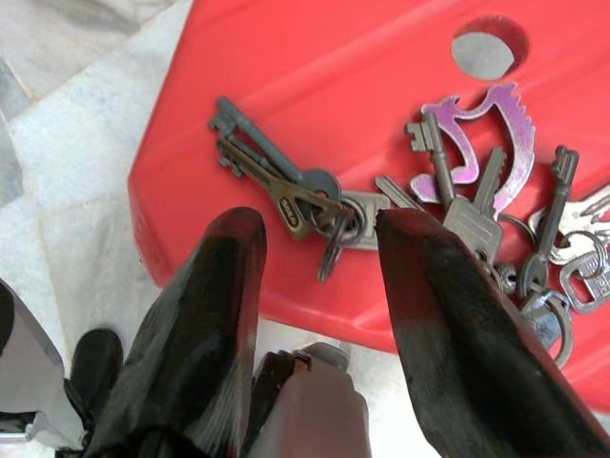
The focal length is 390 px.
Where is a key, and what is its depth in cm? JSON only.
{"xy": [535, 271], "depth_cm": 13.4}
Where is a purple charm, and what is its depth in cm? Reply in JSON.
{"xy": [498, 97], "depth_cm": 14.8}
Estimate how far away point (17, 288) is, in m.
0.579
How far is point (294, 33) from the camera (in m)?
0.158
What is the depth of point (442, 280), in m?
0.063
